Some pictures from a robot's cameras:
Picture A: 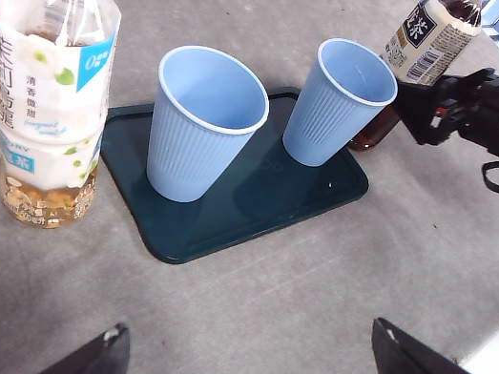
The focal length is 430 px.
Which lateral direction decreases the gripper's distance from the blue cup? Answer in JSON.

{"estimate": "right"}

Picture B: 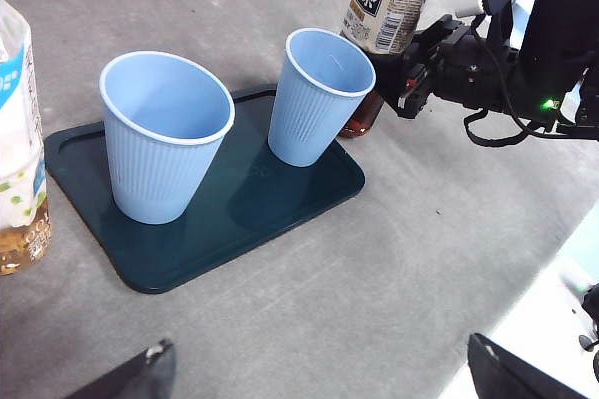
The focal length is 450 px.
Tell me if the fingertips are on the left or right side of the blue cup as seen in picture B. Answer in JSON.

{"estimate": "right"}

